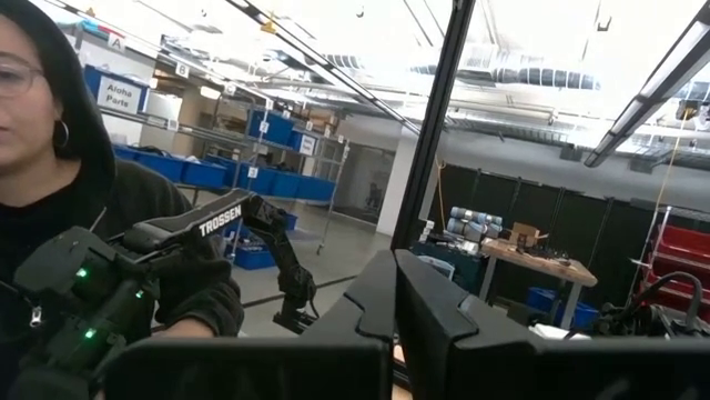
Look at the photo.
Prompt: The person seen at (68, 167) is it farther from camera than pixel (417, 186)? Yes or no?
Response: No

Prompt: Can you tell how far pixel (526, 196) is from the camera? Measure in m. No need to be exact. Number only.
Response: 4.19

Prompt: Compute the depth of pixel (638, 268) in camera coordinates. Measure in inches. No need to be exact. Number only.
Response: 136

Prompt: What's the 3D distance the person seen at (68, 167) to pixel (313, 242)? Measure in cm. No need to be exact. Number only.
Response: 433

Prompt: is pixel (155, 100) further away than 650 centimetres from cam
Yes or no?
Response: No

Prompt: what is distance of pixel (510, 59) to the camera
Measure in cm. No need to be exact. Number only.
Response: 368

